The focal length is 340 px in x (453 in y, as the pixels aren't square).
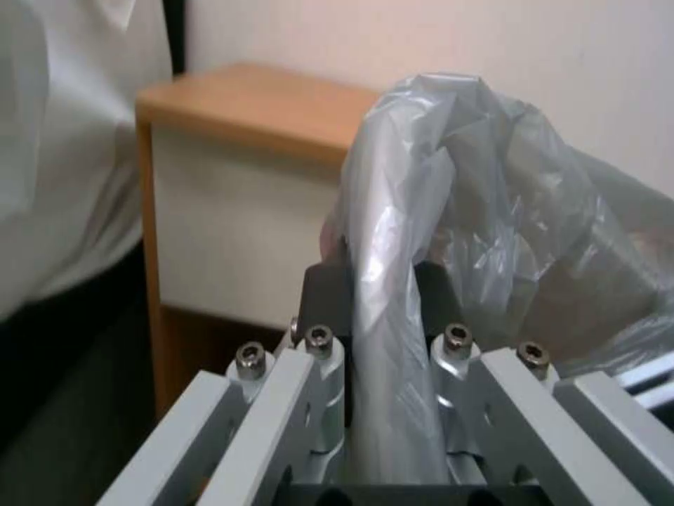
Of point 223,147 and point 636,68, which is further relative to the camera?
point 636,68

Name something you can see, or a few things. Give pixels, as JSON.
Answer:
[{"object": "bag", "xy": [392, 295]}]

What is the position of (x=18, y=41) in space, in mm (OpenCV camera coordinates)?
(-234, -117, 249)

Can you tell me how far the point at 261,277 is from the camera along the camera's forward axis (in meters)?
0.35

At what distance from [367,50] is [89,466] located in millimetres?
606

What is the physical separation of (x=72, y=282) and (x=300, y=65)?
413 millimetres

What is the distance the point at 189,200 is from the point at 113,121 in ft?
0.40

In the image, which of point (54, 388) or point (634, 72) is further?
point (634, 72)

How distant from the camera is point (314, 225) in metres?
0.32

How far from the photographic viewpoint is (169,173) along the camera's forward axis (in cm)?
31.1

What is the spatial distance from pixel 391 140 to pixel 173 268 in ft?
0.98

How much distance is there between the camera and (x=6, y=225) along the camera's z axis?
0.804 feet

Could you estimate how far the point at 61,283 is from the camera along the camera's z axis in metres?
0.31

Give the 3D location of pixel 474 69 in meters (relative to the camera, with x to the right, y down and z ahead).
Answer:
(0.231, -0.234, 0.576)

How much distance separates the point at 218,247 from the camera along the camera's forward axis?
33.5cm

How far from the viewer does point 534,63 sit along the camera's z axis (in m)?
0.57

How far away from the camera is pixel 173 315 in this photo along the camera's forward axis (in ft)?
1.28

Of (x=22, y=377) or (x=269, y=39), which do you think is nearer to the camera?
(x=22, y=377)
